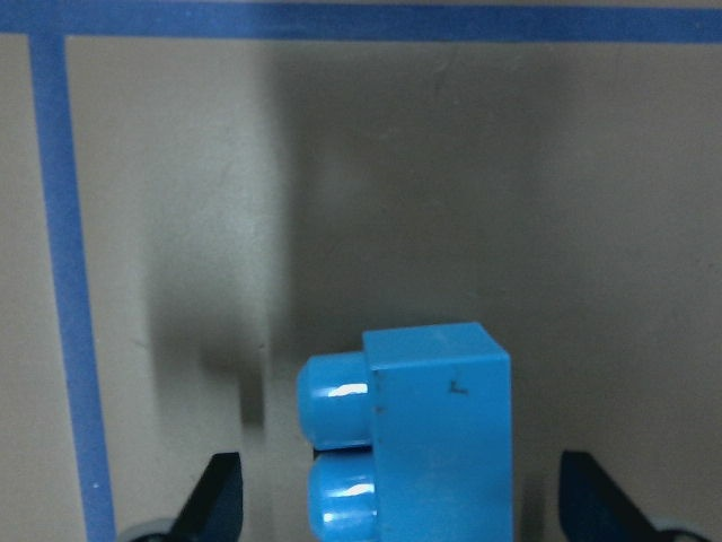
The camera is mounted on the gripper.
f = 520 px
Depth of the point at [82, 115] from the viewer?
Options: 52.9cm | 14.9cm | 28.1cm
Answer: 14.9cm
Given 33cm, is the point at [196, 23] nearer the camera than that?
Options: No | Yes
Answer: Yes
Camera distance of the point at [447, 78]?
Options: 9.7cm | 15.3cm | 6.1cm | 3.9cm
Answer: 15.3cm
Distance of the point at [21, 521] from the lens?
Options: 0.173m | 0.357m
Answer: 0.173m
